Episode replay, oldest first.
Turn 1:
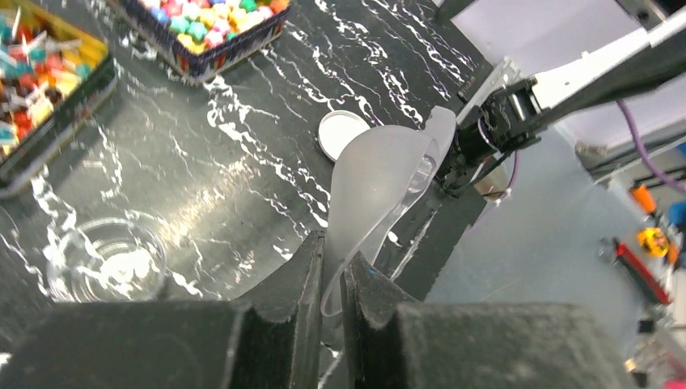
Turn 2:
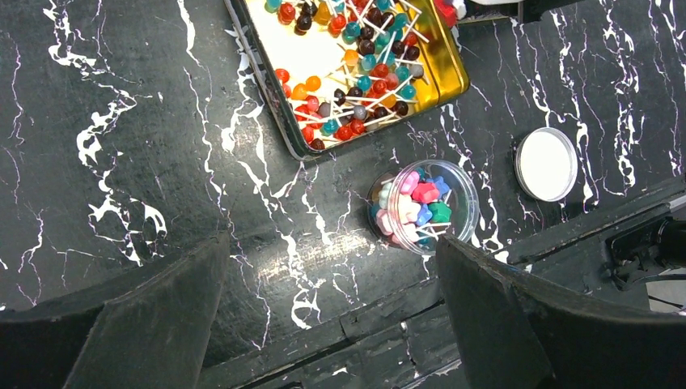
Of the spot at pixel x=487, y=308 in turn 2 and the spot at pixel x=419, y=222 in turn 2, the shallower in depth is the spot at pixel x=487, y=308 in turn 2.
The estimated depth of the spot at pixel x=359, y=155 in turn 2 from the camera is 13.4 inches.
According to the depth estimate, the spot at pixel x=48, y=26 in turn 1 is 14.0 inches from the camera.
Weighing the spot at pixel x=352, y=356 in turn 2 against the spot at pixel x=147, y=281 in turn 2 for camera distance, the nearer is the spot at pixel x=147, y=281 in turn 2.
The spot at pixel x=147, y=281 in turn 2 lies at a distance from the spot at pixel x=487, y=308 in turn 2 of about 3.7 inches.
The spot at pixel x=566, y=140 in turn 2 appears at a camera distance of 16.2 inches.
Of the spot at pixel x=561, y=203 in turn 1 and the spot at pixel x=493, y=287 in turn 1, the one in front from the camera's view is the spot at pixel x=493, y=287 in turn 1.
